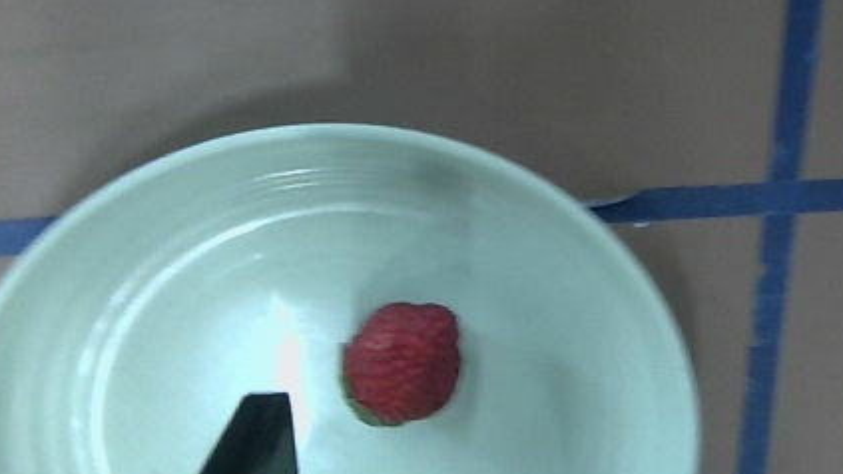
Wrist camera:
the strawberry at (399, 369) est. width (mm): 30
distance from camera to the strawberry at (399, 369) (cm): 24
